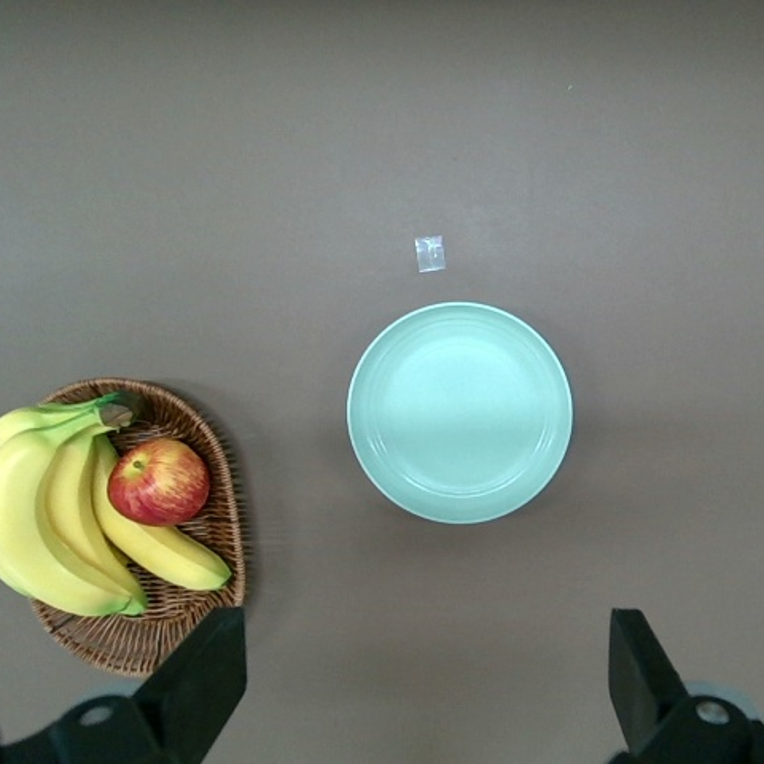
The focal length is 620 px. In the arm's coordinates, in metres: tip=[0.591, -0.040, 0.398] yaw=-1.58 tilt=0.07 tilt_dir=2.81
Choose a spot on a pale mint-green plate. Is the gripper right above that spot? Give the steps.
Pale mint-green plate: at (460, 413)
Where the gripper would land: (466, 390)
Offset right in the image ≈ -0.006 m
Offset up in the image ≈ -0.020 m
Image right, in the arm's axes = (cos(yaw), sin(yaw)) = (cos(-1.58), sin(-1.58)) = (-0.009, -1.000)
Image up, in the arm's axes = (-sin(yaw), cos(yaw)) = (1.000, -0.009)
Move = offset right · image right + offset up · image up = -0.006 · (-0.009, -1.000) + (-0.020) · (1.000, -0.009) = (-0.020, 0.006) m
New position = tip + move = (0.591, -0.040) + (-0.020, 0.006) = (0.571, -0.034) m
Distance to move = √((-0.020)² + 0.006²) = 0.021 m
Lined up (within 0.02 m)? 0.021 ≥ 0.02, so no
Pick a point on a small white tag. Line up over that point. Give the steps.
Small white tag: at (428, 253)
Where the gripper would land: (466, 390)
Offset right in the image ≈ -0.032 m
Offset up in the image ≈ 0.122 m
Image right, in the arm's axes = (cos(yaw), sin(yaw)) = (cos(-1.58), sin(-1.58)) = (-0.009, -1.000)
Image up, in the arm's axes = (-sin(yaw), cos(yaw)) = (1.000, -0.009)
Move = offset right · image right + offset up · image up = -0.032 · (-0.009, -1.000) + 0.122 · (1.000, -0.009) = (0.122, 0.031) m
New position = tip + move = (0.591, -0.040) + (0.122, 0.031) = (0.713, -0.009) m
Distance to move = √(0.122² + 0.031²) = 0.126 m
Already lined up (within 0.02 m)? 0.126 ≥ 0.02, so no
